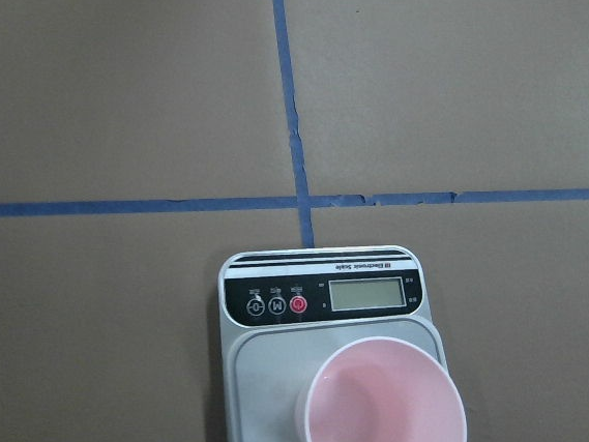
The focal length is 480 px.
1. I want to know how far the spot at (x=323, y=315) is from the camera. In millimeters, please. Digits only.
366
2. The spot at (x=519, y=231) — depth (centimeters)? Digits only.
44.2
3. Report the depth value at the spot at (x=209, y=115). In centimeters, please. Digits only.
43.5
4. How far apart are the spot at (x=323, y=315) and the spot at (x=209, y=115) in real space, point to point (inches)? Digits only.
8.1
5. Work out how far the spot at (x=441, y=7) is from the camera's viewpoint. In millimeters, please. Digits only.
514
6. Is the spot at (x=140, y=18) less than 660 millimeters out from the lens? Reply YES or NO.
YES
